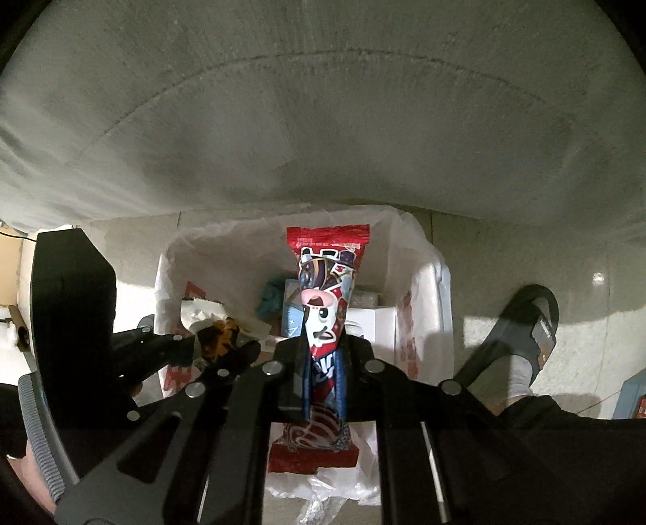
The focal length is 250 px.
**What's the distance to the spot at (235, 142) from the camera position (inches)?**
3.9 inches

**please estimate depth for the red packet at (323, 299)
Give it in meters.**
0.098 meters

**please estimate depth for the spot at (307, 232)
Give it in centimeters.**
11.4 centimeters

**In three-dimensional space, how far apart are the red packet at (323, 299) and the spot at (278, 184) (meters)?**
0.084 meters

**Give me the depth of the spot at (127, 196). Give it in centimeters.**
15.8 centimeters

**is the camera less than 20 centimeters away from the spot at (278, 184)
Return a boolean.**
True

